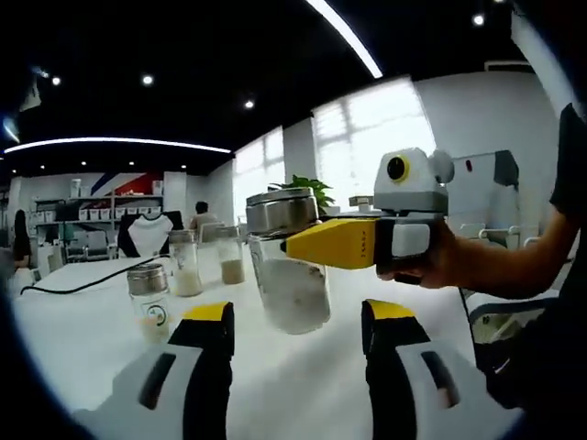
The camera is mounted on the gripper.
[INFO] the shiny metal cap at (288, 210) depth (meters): 0.102
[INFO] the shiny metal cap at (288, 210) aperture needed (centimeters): 2.3
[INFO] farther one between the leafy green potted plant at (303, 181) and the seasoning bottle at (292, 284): leafy green potted plant
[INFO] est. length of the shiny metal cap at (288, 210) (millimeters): 40
